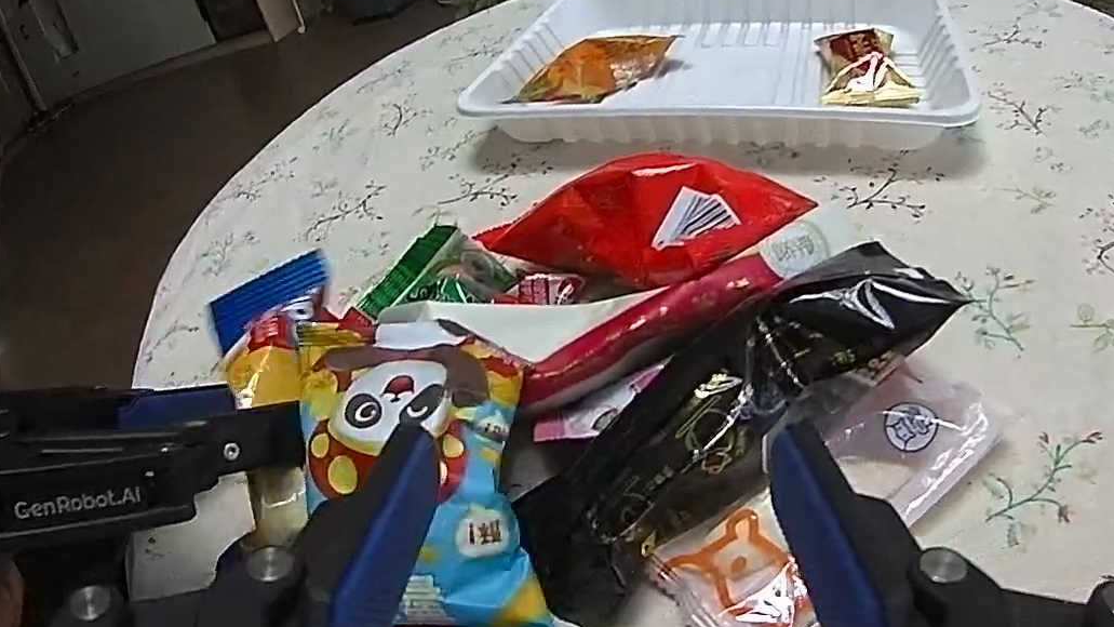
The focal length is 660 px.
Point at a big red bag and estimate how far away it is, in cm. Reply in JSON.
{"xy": [648, 221], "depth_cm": 22.3}
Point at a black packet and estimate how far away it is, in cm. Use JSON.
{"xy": [684, 450], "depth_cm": 15.4}
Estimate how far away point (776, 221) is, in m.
0.209
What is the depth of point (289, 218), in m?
0.374
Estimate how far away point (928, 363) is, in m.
0.200
